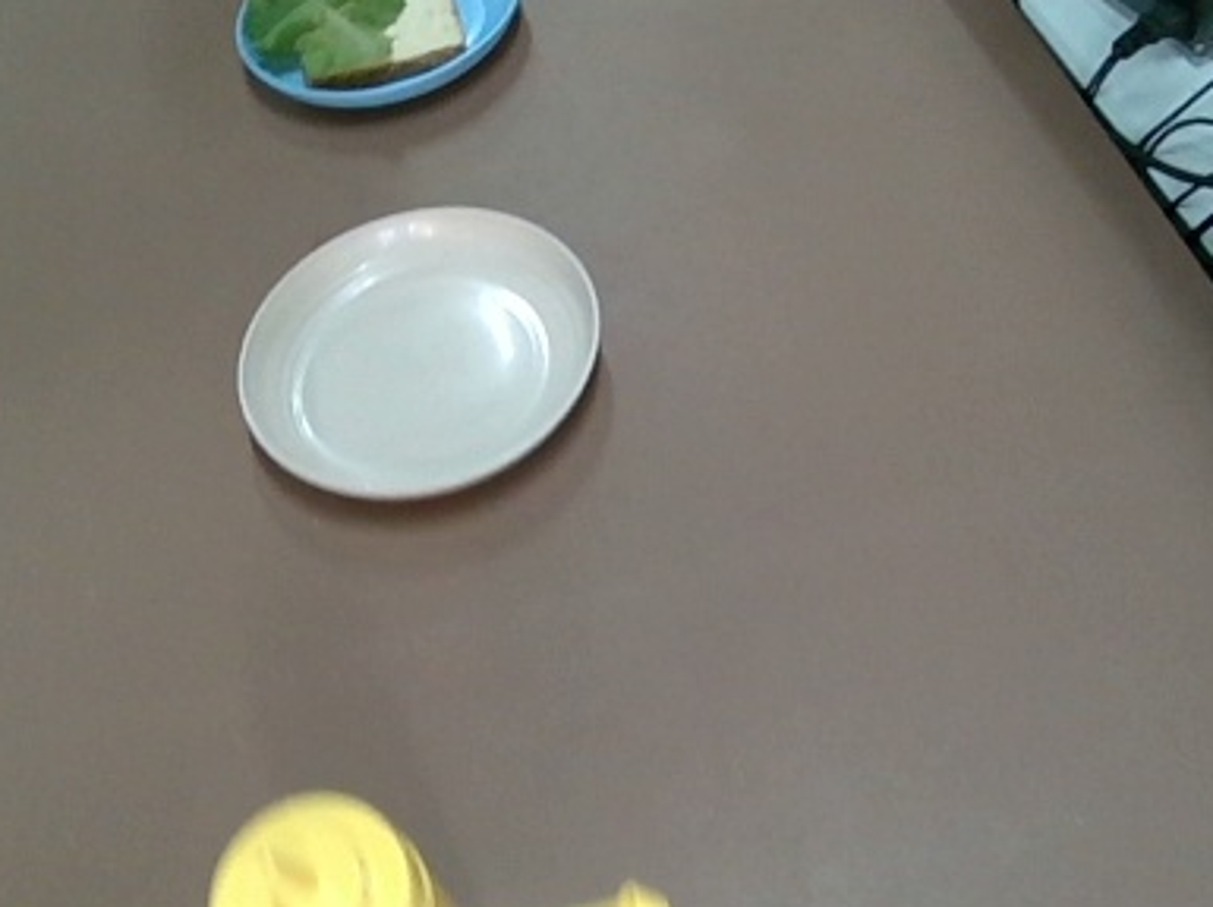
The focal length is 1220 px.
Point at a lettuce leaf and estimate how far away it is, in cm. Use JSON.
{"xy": [322, 1], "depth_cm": 80.3}
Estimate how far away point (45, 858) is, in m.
0.550
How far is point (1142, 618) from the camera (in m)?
0.538
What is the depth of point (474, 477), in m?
0.602
